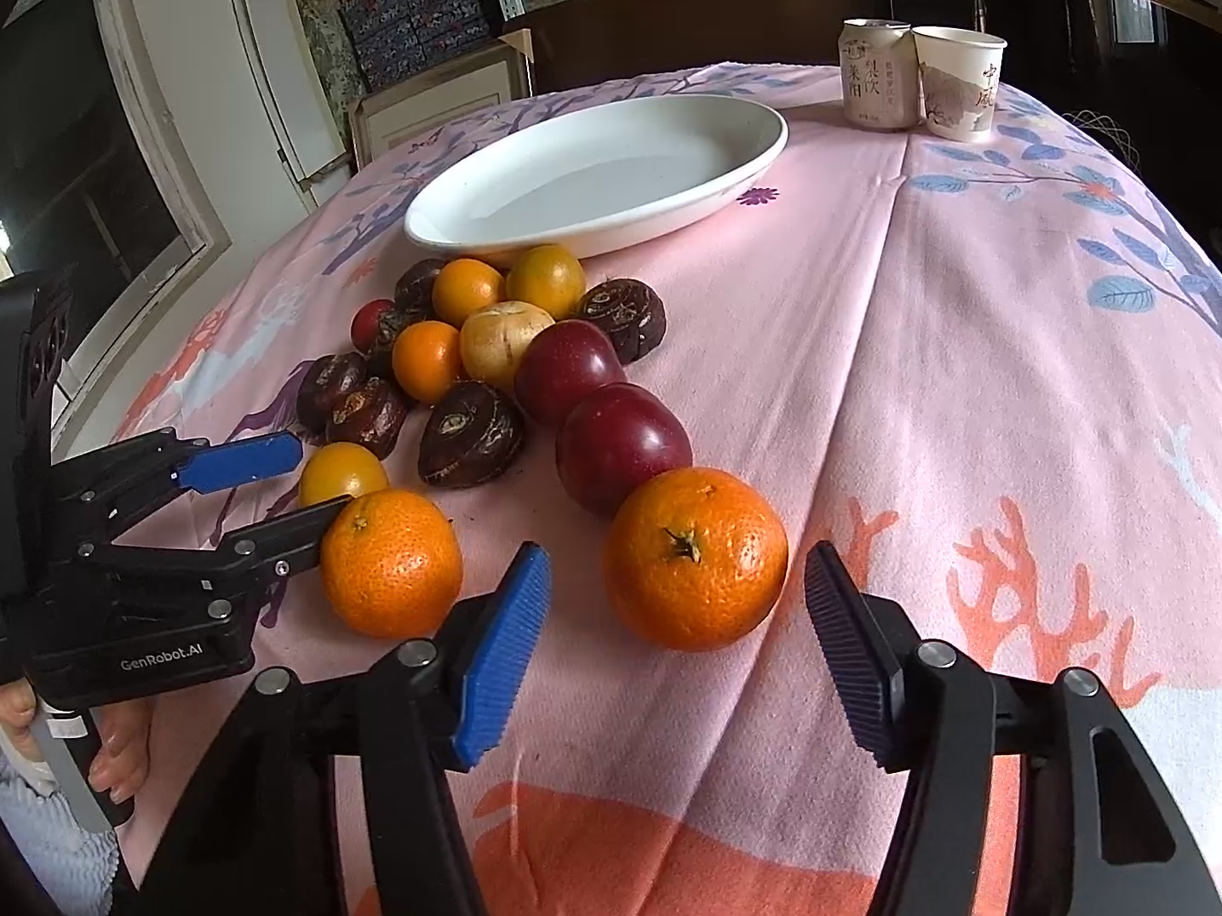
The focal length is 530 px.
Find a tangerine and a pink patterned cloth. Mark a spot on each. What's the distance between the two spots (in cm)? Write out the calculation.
Tangerine: at (697, 551), depth ≈ 10.8 cm
Pink patterned cloth: at (981, 370), depth ≈ 16.8 cm
Gap across the image ≈ 11.5 cm
Depth gap = 16.8 - 10.8 = 6.0 cm
Distance = √(gap across the image² + depth gap²) = √(11.5² + 6.0²) = 13.0 cm
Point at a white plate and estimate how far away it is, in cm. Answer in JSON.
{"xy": [622, 174], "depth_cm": 34.0}
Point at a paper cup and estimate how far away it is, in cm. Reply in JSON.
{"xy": [962, 63], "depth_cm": 26.4}
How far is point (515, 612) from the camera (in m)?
0.09
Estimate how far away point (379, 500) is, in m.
0.14
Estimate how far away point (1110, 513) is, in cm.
11.9
